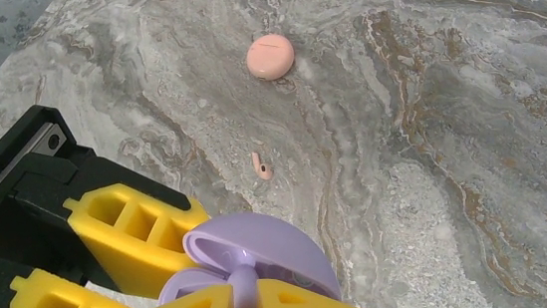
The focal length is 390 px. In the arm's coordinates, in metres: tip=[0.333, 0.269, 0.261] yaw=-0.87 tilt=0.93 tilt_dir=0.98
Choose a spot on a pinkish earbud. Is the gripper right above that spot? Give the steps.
Pinkish earbud: at (261, 168)
Spot straight below the gripper: (257, 301)
Error right in the picture ≈ -0.065 m
Error up in the picture ≈ 0.134 m
Picture right, in the arm's axes = (cos(yaw), sin(yaw)) = (cos(-0.87), sin(-0.87)) = (0.645, -0.764)
Picture up, in the arm's axes = (-sin(yaw), cos(yaw)) = (0.764, 0.645)
Move = error right × picture right + error up × picture up = -0.065 × (0.645, -0.764) + 0.134 × (0.764, 0.645) = (0.060, 0.136) m
Goal = tip + move = (0.333, 0.269) + (0.060, 0.136) = (0.393, 0.405) m
Distance to move = √(0.060² + 0.136²) = 0.149 m
Lined up (within 0.02 m)? 0.149 ≥ 0.02, so no
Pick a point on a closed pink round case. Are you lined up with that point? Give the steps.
Closed pink round case: at (269, 57)
Spot straight below the gripper: (257, 301)
Error right in the picture ≈ -0.047 m, ignoring height (the point only appears right of the landing spot because of the viewpoint)
Error up in the picture ≈ 0.244 m
Picture right, in the arm's axes = (cos(yaw), sin(yaw)) = (cos(-0.87), sin(-0.87)) = (0.645, -0.764)
Picture up, in the arm's axes = (-sin(yaw), cos(yaw)) = (0.764, 0.645)
Move = error right × picture right + error up × picture up = -0.047 × (0.645, -0.764) + 0.244 × (0.764, 0.645) = (0.156, 0.193) m
Goal = tip + move = (0.333, 0.269) + (0.156, 0.193) = (0.489, 0.462) m
Distance to move = √(0.156² + 0.193²) = 0.248 m
Lined up (within 0.02 m)? 0.248 ≥ 0.02, so no
